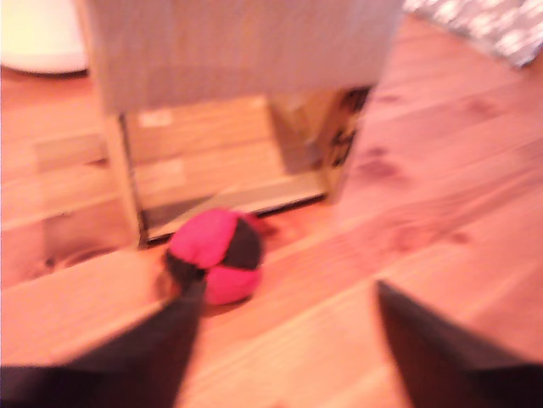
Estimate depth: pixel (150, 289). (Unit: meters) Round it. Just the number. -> 0.22
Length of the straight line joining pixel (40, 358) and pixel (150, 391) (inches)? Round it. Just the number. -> 6
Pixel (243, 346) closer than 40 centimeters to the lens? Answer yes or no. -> Yes
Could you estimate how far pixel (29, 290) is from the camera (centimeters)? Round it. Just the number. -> 22
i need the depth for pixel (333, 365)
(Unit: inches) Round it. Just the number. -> 8
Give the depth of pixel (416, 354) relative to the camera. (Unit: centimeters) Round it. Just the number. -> 9
